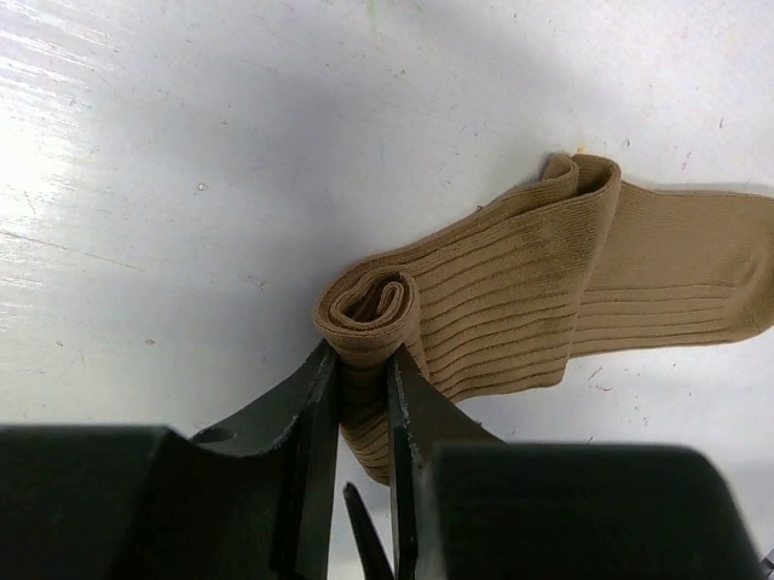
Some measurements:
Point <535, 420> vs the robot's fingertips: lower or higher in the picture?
lower
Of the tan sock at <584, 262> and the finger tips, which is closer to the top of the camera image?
the tan sock at <584, 262>
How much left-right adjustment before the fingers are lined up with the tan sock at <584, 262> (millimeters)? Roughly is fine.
right: 74 millimetres
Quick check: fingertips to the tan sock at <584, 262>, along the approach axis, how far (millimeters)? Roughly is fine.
32 millimetres
